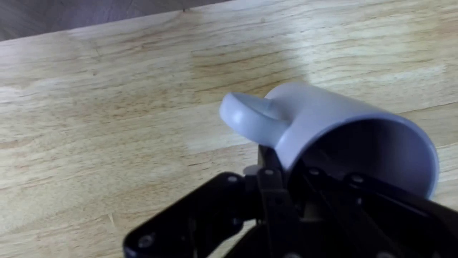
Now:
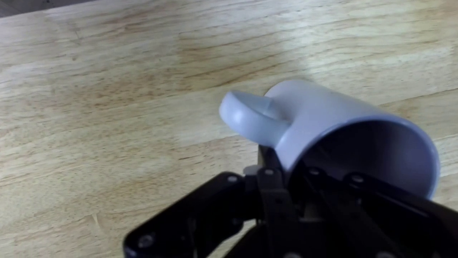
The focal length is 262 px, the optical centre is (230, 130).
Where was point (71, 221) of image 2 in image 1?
[89, 220]
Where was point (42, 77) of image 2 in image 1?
[65, 90]
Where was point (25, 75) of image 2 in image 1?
[50, 88]
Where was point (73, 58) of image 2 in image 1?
[94, 74]
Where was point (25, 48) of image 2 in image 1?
[50, 64]
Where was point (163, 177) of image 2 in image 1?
[174, 181]
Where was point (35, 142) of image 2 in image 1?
[58, 148]
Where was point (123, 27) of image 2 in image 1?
[140, 45]
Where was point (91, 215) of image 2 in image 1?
[107, 215]
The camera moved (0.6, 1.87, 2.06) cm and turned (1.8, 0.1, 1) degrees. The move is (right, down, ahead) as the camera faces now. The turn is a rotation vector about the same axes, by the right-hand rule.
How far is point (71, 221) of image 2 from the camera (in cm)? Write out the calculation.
Same point in image 1: (89, 220)
Lens distortion: small
With the camera's turn undone = (89, 220) rotated by (-1.8, -0.1, -1) degrees = (88, 232)
Shift in x = 88 − 71 = 17 px
Pixels from centre = 88 − 230 = -142 px
Depth = (focal length × move right − pixels from centre × move ahead) ÷ shift = (262 × 0.6 − (-142) × 2.06) ÷ 17 = (157.2 − (-292.52)) ÷ 17 = 449.72 ÷ 17 = 26.5 cm
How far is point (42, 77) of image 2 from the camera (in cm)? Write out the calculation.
Same point in image 1: (65, 90)
Lens distortion: small
With the camera's turn undone = (65, 90) rotated by (-1.8, -0.1, -1) degrees = (64, 101)
Shift in y = 101 − 77 = 24 px
Pixels from centre = 101 − 130 = -29 px
Depth = (focal length × move down − pixels from centre × move ahead) ÷ shift = (262 × 1.87 − (-29) × 2.06) ÷ 24 = (489.94 − (-59.74)) ÷ 24 = 549.68 ÷ 24 = 22.9 cm
